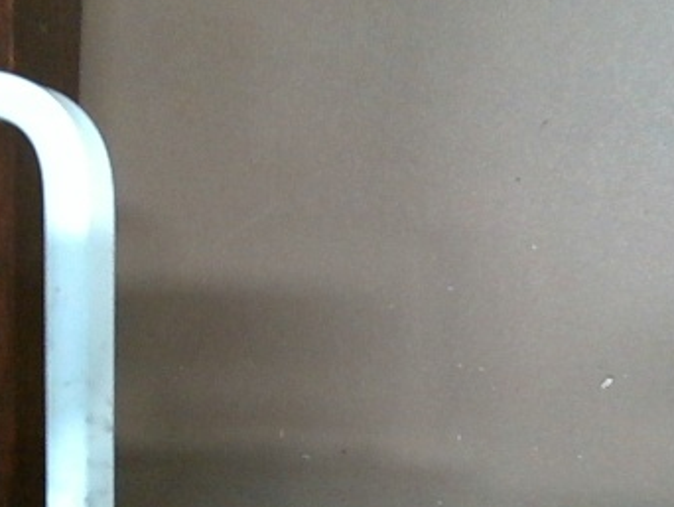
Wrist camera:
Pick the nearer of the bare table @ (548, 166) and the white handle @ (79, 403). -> The white handle
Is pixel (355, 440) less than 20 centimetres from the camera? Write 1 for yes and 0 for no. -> 0
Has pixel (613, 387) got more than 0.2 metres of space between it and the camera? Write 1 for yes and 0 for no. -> 1
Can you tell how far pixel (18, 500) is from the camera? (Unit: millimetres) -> 177 millimetres
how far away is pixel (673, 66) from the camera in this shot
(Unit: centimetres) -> 25.0 centimetres
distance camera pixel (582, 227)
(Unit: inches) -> 10.1 inches
